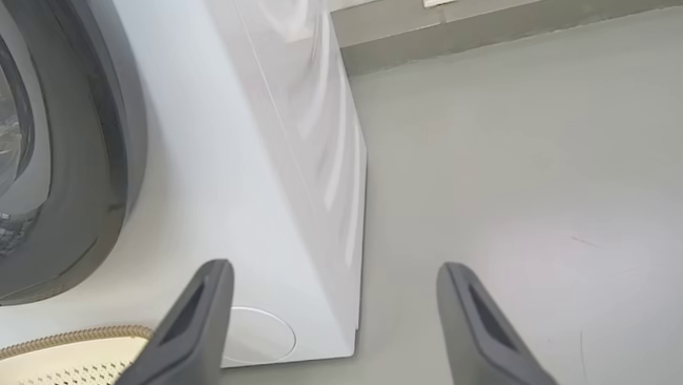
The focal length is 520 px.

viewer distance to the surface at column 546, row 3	97.0 centimetres
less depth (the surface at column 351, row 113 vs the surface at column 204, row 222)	The surface at column 204, row 222
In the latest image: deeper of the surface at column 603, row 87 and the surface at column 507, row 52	The surface at column 507, row 52
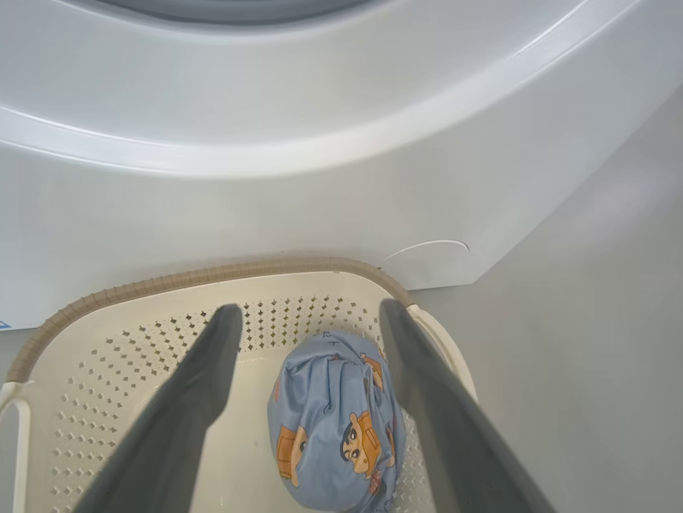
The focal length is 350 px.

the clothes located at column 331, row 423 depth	25.2 centimetres
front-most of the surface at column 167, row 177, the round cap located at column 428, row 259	The surface at column 167, row 177
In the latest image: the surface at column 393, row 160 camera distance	23.2 centimetres
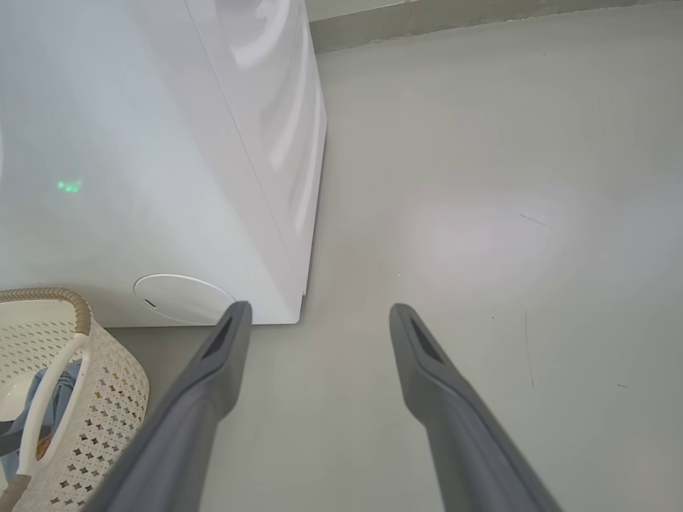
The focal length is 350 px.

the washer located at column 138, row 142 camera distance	18.3 centimetres
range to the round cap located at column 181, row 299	32.1 centimetres
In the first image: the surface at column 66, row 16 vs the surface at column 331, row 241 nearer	The surface at column 66, row 16
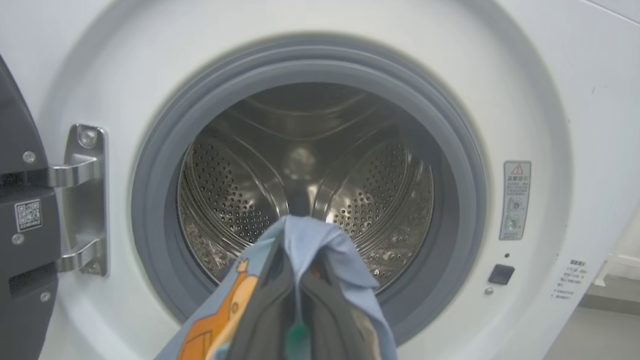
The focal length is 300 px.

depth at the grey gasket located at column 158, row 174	22.4 centimetres
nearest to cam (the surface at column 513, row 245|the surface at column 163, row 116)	The surface at column 163, row 116
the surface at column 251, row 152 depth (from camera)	52.5 centimetres
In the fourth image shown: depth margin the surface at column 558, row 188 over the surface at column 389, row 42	5.1 centimetres
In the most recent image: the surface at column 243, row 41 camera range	20.1 centimetres
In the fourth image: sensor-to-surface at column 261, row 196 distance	55.3 centimetres
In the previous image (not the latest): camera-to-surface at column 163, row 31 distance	15.2 centimetres
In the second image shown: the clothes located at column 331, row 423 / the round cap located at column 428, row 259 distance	19.8 centimetres
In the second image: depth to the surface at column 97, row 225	21.7 centimetres
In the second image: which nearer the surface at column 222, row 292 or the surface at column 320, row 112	The surface at column 320, row 112
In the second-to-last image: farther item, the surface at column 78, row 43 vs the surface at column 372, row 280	The surface at column 372, row 280
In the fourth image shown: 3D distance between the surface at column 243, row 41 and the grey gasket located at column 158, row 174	11.8 centimetres
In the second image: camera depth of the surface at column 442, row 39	18.4 centimetres
